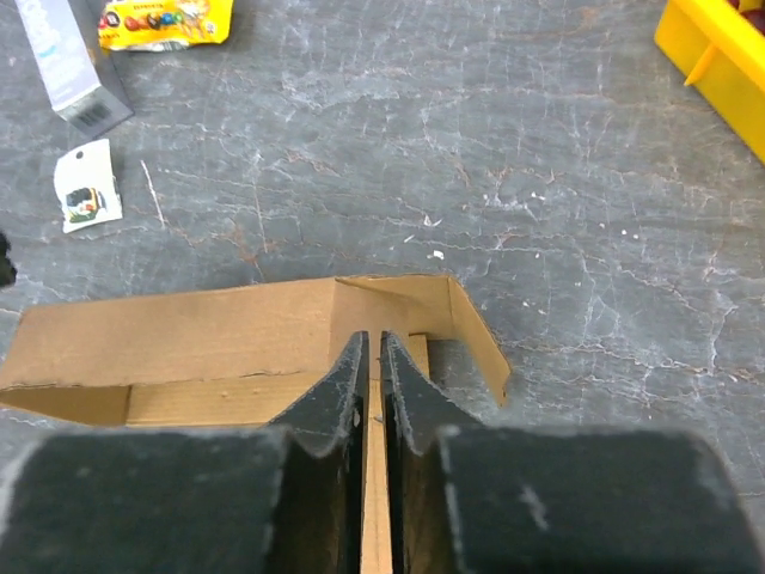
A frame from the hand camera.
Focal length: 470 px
Q1. Give me the depth of the small white printed tag at [87, 185].
1. 0.37 m
2. 0.18 m
A1. 1.

Q2. How wide must the gripper open to fit around the small white printed tag at [87, 185]?
1. 0.02 m
2. 0.01 m
3. 0.05 m
4. 0.03 m
A2. 3.

